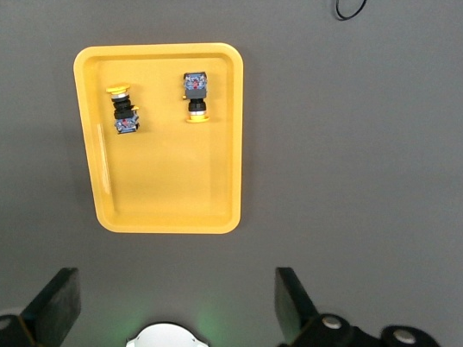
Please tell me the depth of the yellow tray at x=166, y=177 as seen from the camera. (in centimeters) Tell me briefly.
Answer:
The camera is 61.4 cm from the yellow tray at x=166, y=177.
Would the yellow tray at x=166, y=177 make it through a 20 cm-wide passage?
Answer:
No
